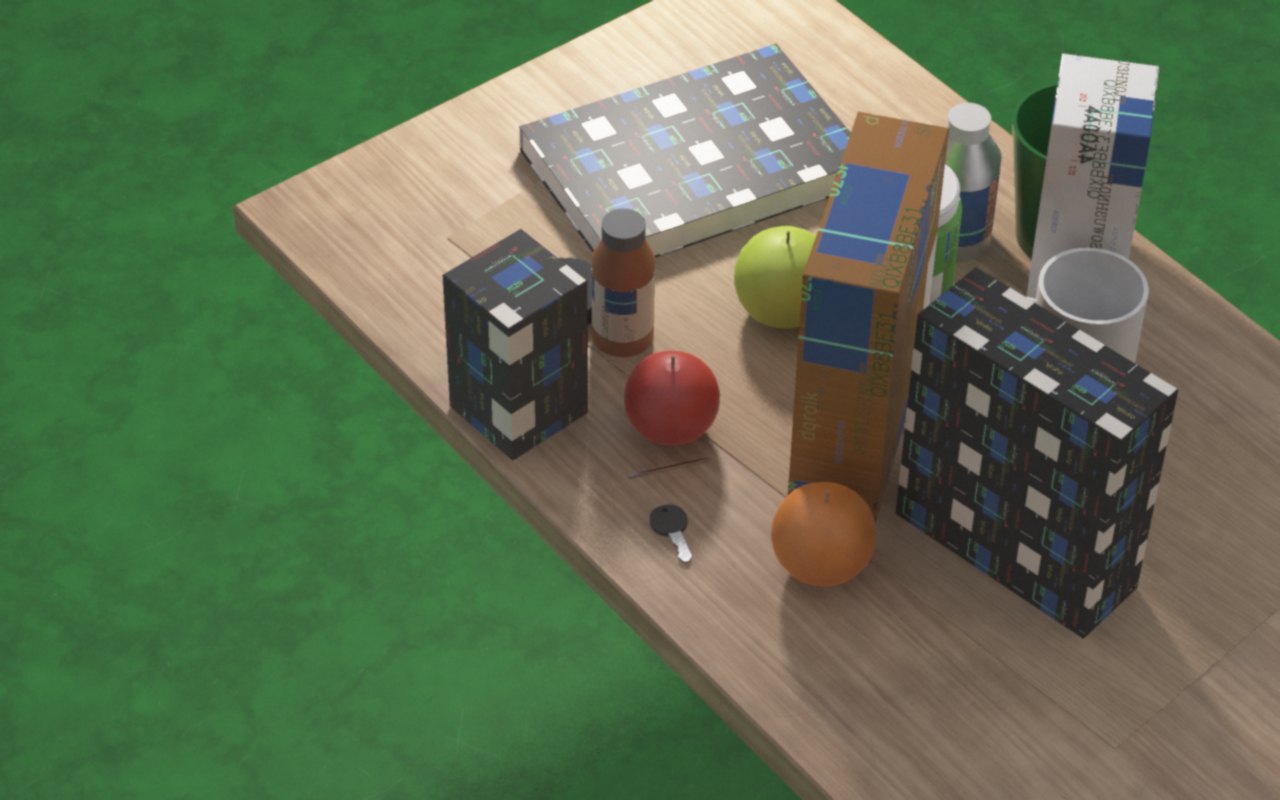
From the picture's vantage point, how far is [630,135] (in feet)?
7.071

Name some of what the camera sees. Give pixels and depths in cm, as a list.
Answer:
- book [692,151]: 214.4 cm
- box [516,343]: 188.6 cm

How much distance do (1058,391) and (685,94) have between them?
1.768 ft

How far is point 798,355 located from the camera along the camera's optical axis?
1.831 meters

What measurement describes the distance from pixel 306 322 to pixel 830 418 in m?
1.188

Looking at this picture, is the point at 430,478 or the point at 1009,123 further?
the point at 1009,123

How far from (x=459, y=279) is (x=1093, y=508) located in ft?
1.445

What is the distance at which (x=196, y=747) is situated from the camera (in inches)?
101.75

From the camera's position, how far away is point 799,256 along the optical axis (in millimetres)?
2008

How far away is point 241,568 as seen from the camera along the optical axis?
107.41 inches

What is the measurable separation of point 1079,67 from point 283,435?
1.148 metres

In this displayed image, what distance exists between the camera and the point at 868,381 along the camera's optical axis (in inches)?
72.09

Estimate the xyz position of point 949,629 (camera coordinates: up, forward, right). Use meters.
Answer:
(-0.148, 1.866, 0.199)

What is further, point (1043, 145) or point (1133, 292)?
point (1043, 145)

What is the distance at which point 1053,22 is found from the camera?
3.297m

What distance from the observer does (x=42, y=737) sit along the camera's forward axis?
2.590 metres

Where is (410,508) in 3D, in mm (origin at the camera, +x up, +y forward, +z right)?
(-104, 2782, -220)
